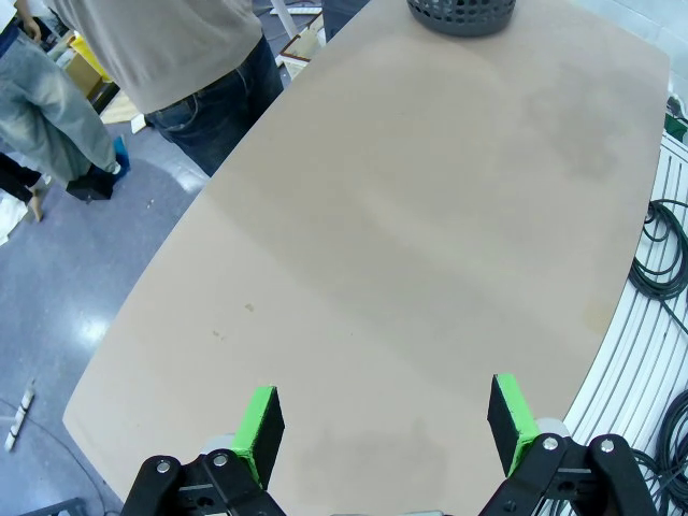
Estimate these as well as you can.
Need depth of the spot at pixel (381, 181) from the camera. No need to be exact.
51 centimetres
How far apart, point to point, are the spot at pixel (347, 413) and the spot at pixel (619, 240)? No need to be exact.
42 centimetres
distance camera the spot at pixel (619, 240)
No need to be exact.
42 centimetres
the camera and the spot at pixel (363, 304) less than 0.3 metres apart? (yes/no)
no
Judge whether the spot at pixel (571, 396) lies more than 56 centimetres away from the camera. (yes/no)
no
